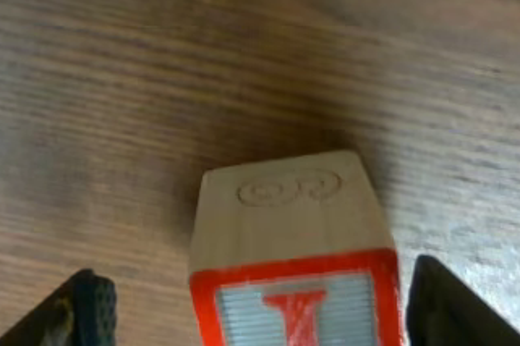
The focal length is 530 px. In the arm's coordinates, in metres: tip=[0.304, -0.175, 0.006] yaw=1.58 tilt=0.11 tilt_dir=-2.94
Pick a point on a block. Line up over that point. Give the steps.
Block: at (294, 249)
Spot straight below the gripper: (236, 296)
Offset right in the image ≈ 0.008 m
Offset up in the image ≈ 0.020 m
Image right, in the arm's axes = (cos(yaw), sin(yaw)) = (cos(1.58), sin(1.58)) = (-0.009, 1.000)
Image up, in the arm's axes = (-sin(yaw), cos(yaw)) = (-1.000, -0.009)
Move = offset right * image right + offset up * image up = 0.008 * (-0.009, 1.000) + 0.020 * (-1.000, -0.009) = (-0.020, 0.008) m
Target = tip + move = (0.304, -0.175) + (-0.020, 0.008) = (0.284, -0.167) m
Length of the move = sqrt((-0.020)^2 + 0.008^2) = 0.022 m
Already lined up (within 0.02 m)? 0.022 >= 0.02, so no
